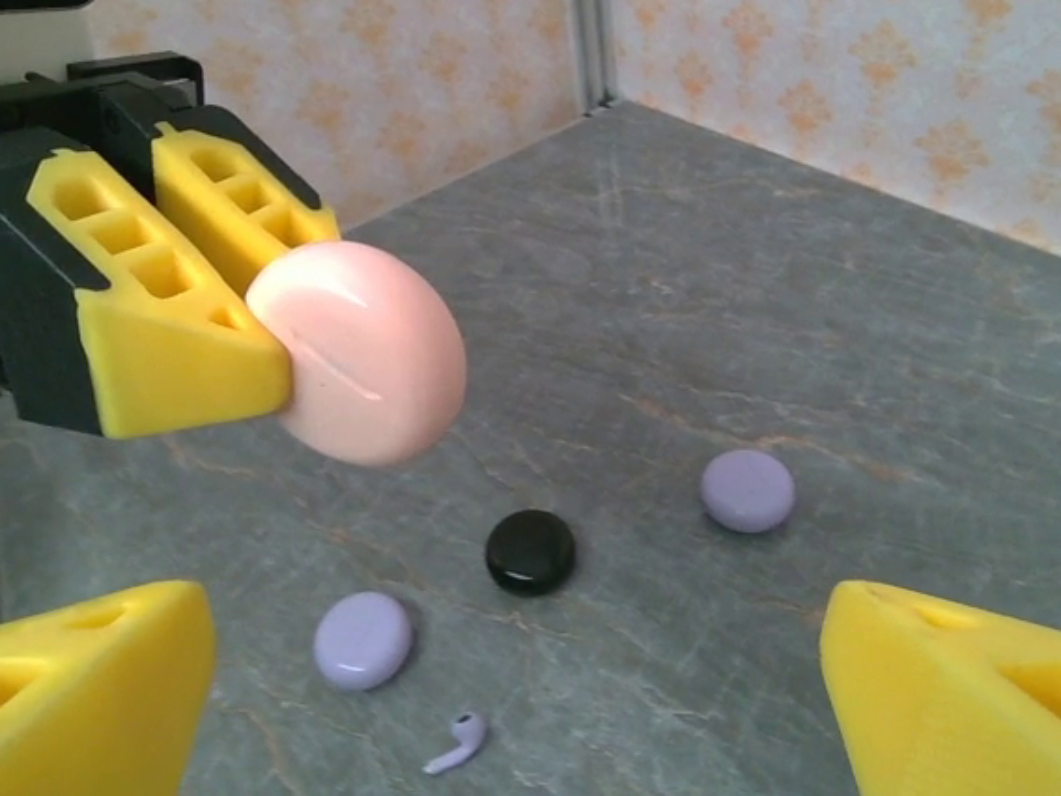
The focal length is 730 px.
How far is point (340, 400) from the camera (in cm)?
14.4
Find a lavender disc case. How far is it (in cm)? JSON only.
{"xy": [365, 638], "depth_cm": 36.5}
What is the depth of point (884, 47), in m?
0.584
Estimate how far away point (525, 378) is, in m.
0.516
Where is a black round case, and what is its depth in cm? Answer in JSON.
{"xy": [529, 552], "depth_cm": 38.4}
